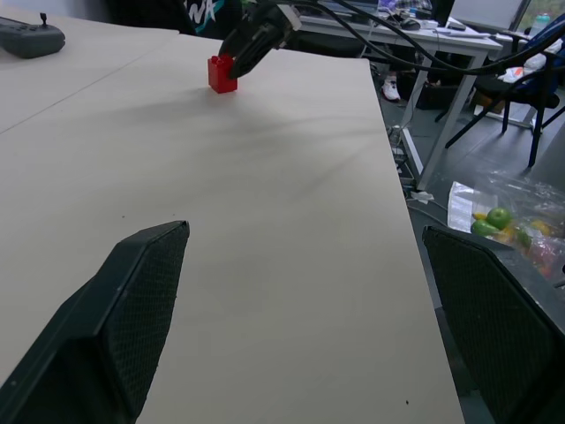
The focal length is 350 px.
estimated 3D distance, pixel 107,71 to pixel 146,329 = 553 millimetres
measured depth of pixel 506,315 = 67 millimetres
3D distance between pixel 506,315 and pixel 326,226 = 206 millimetres
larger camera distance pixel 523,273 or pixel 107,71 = pixel 107,71
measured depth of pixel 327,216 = 282 millimetres
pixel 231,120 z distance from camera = 414 millimetres
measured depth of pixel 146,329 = 71 millimetres
